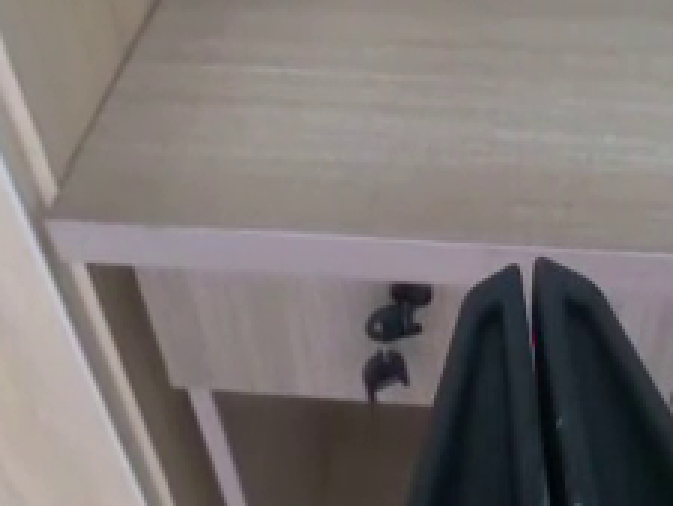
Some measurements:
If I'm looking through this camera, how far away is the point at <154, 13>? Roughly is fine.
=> 60 centimetres
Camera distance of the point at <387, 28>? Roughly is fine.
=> 58 centimetres
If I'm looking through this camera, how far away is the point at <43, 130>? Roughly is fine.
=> 48 centimetres
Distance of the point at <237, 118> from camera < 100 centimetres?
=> Yes
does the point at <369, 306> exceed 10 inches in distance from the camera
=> Yes
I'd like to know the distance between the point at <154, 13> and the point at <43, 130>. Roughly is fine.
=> 15 centimetres
